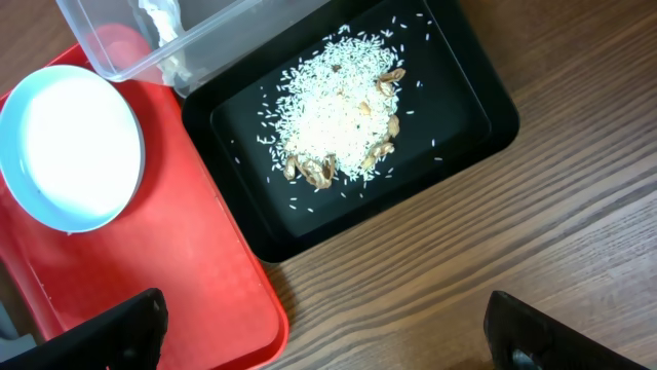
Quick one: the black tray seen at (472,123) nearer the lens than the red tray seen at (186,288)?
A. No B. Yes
B
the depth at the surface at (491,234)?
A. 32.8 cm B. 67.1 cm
A
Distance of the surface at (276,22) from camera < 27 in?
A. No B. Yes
B
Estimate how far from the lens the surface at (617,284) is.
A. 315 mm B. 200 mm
A
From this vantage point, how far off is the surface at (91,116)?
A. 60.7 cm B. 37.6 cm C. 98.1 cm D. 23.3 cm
B
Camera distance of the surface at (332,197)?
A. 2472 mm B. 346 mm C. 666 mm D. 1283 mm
B
